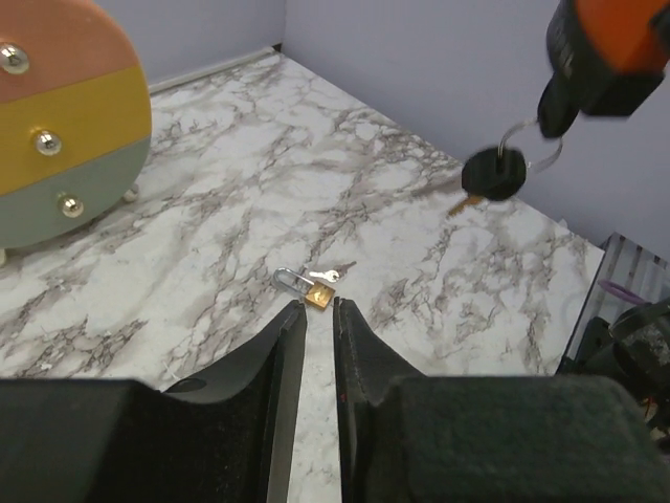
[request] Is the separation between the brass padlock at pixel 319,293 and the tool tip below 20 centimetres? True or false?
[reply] false
